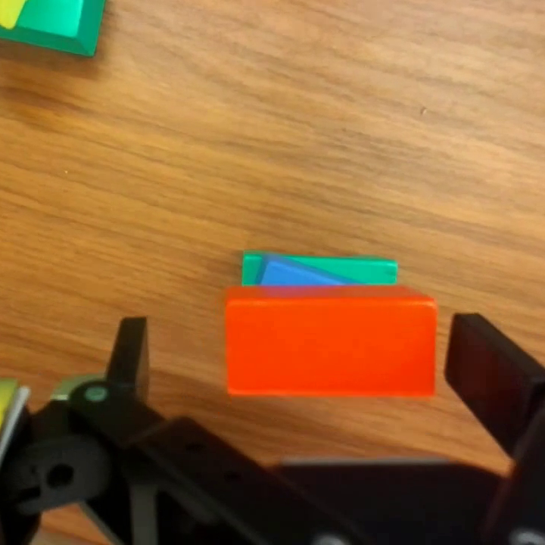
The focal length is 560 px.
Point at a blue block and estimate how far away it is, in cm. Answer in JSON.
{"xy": [290, 273], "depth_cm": 20.8}
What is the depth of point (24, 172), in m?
0.254
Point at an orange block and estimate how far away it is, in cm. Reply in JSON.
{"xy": [330, 344], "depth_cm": 15.6}
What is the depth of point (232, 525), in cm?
7.4
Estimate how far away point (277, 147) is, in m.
0.245
